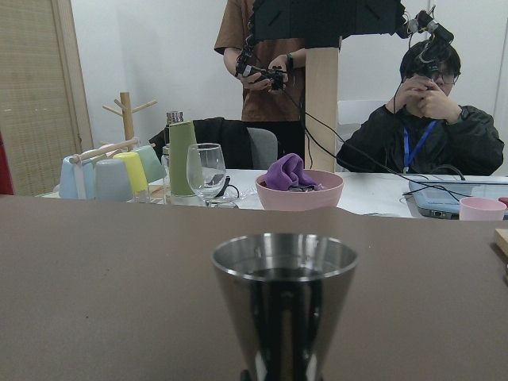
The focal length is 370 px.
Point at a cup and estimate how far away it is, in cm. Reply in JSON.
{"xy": [112, 176], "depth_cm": 74.9}
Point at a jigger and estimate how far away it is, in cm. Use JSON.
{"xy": [284, 282], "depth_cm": 14.6}
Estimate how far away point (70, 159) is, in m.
0.74
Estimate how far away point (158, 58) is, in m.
2.56
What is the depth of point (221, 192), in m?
1.02
